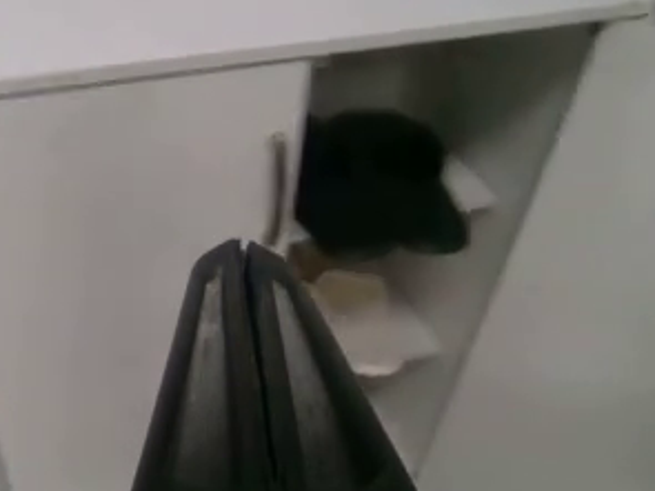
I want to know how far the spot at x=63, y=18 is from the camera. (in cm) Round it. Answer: 41 centimeters
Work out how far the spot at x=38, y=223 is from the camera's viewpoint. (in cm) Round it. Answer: 42 centimeters
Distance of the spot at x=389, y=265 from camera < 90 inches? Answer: Yes
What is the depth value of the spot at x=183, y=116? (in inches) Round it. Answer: 17 inches
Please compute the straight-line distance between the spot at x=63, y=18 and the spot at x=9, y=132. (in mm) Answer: 81 millimeters
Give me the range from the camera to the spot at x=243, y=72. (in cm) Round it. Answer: 43 centimeters
